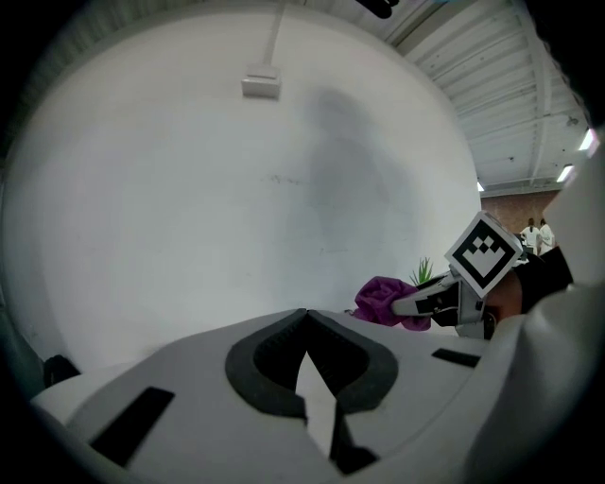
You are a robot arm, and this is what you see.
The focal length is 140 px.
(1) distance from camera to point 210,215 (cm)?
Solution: 23.6 cm or so.
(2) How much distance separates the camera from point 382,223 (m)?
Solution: Somewhere near 0.359 m.
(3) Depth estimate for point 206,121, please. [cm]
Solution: Its depth is about 21.7 cm.
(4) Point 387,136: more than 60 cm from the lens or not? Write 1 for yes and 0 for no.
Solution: 0
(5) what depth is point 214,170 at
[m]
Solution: Point 214,170 sits about 0.233 m away.
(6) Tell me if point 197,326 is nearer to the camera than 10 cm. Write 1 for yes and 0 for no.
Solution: 0
